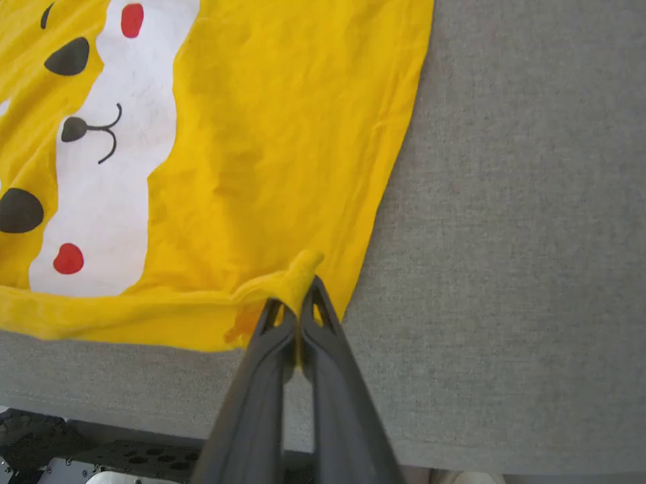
Q: Tell me how far into the scene the point at column 305, row 342 sits, measured from the camera. (in inches) Use a full sentence.
A: The depth of the point at column 305, row 342 is 3.0 inches.
Q: I need to know if the point at column 313, row 215 is closer than 15 inches to the camera.
A: Yes.
Q: Give the depth of the point at column 527, row 195 relative to the camera. (in inches) Use a full sentence.
A: From where the picture was taken, the point at column 527, row 195 is about 6.7 inches away.
Q: how far away is the point at column 335, row 38 from the camera in this shot
(in inches) Use a full sentence.
A: The depth of the point at column 335, row 38 is 7.5 inches.
Q: The point at column 266, row 107 — depth? (in inches) Use a full sentence.
A: Looking through the camera, the point at column 266, row 107 is about 7.4 inches away.
Q: What's the z-distance of the point at column 155, row 292 from the camera? (in inches) Use a full sentence.
A: The z-distance from the camera to the point at column 155, row 292 is 7.1 inches.
Q: Less than 4 inches from the camera: is that where the point at column 235, row 278 is?
A: No.
